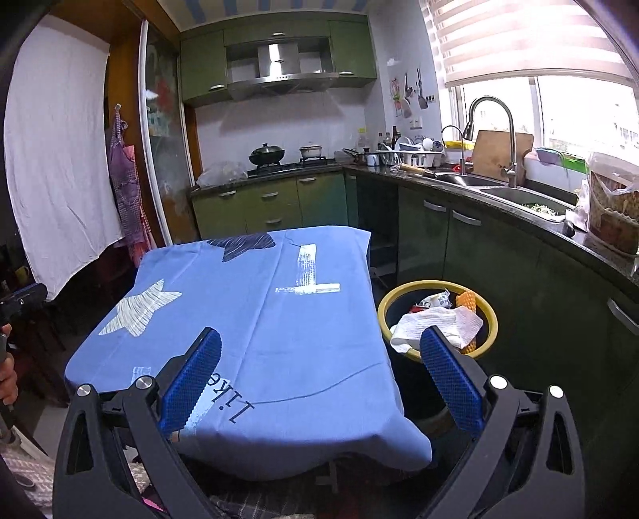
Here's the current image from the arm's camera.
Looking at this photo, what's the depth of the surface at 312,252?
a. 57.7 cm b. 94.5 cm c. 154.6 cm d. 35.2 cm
a.
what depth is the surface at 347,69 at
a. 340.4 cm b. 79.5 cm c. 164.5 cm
c.
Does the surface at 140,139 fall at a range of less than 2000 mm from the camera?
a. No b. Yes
b.
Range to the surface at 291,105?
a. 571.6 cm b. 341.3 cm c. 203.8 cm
c.
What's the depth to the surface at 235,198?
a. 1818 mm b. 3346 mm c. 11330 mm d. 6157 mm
a.
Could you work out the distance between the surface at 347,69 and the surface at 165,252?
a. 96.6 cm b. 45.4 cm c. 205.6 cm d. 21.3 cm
c.
